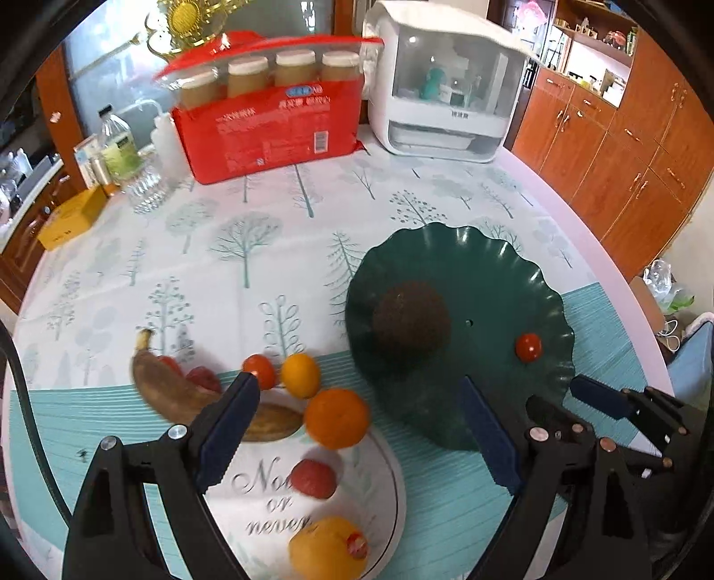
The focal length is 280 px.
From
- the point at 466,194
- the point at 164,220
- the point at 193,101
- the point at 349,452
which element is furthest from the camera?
the point at 466,194

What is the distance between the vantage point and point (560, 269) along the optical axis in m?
0.313

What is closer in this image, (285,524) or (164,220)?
(285,524)

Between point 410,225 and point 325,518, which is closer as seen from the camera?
point 325,518

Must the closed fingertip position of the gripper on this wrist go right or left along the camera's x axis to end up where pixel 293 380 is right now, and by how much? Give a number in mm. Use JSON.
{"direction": "left", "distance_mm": 46}

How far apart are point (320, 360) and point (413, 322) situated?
8.9 cm

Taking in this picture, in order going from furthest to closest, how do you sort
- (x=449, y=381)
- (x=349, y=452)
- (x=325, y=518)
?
1. (x=449, y=381)
2. (x=349, y=452)
3. (x=325, y=518)

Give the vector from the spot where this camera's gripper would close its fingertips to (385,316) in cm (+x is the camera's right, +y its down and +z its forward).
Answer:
(2.2, -2.5, 6.9)

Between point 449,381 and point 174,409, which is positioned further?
point 449,381

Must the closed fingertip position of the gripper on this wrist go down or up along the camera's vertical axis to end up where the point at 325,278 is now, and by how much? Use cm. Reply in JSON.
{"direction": "up", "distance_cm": 5.9}

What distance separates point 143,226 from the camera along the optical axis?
32.1cm

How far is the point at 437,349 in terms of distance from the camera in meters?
0.233

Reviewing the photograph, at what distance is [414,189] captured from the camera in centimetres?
37.8

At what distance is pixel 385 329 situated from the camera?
0.201 meters

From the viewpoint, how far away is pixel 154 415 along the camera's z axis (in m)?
0.187

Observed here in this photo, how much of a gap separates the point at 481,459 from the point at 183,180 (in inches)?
22.82

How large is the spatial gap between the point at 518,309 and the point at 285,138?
391 millimetres

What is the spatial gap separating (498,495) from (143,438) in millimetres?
320

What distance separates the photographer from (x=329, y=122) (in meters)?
0.353

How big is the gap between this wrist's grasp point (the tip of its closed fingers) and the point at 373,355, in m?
0.087

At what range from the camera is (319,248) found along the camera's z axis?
0.303 meters

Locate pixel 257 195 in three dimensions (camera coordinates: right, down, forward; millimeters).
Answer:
(-140, -154, 356)

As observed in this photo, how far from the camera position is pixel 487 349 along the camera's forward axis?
0.772 feet

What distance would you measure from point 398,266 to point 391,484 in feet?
0.663

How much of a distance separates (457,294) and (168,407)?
27.3 cm

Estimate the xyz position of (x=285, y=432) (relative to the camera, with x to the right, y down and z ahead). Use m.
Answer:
(-0.050, 0.093, 0.178)

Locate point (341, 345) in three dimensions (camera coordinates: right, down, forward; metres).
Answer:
(-0.012, 0.038, 0.240)
